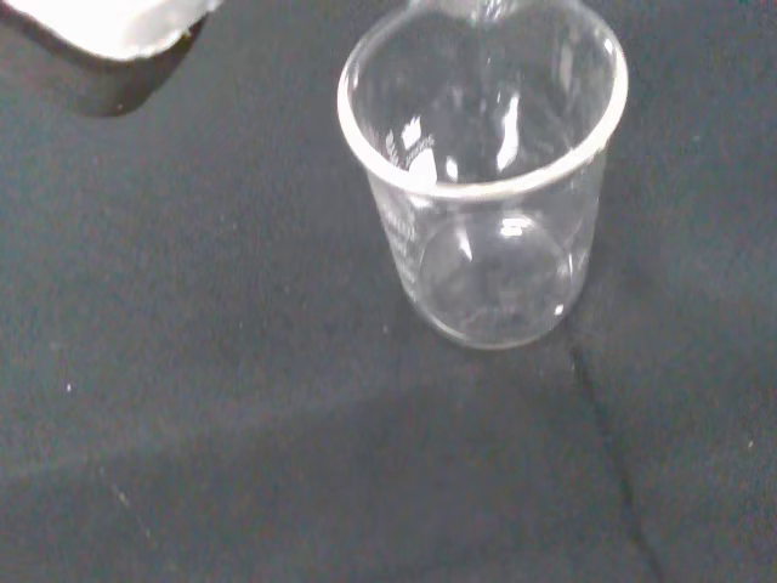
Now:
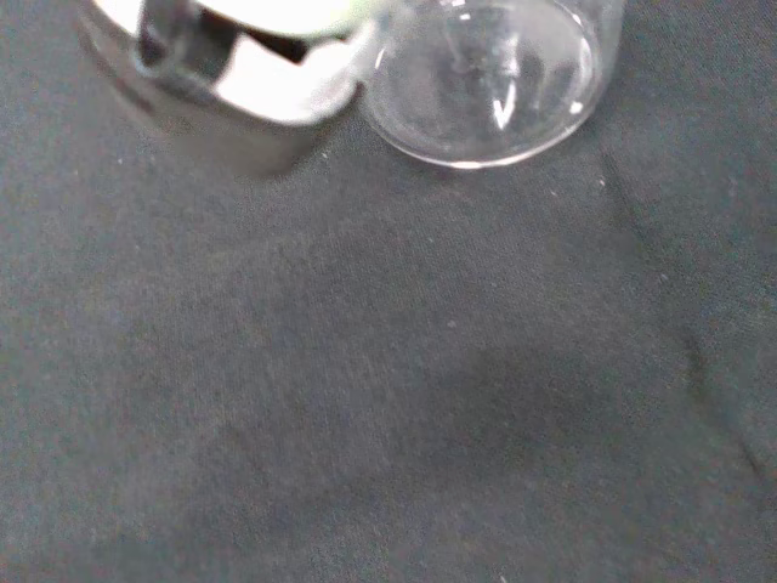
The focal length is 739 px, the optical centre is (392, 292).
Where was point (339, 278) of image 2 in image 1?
[393, 427]
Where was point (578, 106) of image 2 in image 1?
[559, 309]
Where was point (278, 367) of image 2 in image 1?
[353, 491]
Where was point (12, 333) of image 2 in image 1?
[169, 455]
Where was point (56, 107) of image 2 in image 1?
[187, 278]
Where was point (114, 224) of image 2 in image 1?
[235, 375]
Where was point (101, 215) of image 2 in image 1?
[225, 368]
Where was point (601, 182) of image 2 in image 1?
[572, 368]
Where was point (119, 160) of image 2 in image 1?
[236, 325]
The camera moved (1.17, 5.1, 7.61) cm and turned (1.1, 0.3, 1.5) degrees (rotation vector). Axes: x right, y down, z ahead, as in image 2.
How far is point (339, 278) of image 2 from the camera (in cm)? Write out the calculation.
Match in image 1: (393, 427)
Lens distortion: small
Corrected for the turn = (393, 427) rotated by (-1.1, -0.3, -1.5) degrees = (393, 442)
Parallax in y = 442 - 278 = 164 px
Pixels from centre = 442 - 292 = 150 px
Depth = (focal length · move down - pixels from centre · move ahead) / parallax = (739 · 5.1 - 150 · 7.61) / 164 = (3768.9 - 1141.5) / 164 = 2627.4 / 164 = 16.0 cm
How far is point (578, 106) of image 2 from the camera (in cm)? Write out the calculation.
Match in image 1: (559, 309)
Lens distortion: small
Corrected for the turn = (559, 309) rotated by (-1.1, -0.3, -1.5) degrees = (556, 319)
Parallax in y = 319 - 106 = 213 px
Pixels from centre = 319 - 292 = 27 px
Depth = (focal length · move down - pixels from centre · move ahead) / parallax = (739 · 5.1 - 27 · 7.61) / 213 = (3768.9 - 205.47) / 213 = 3563.43 / 213 = 16.7 cm
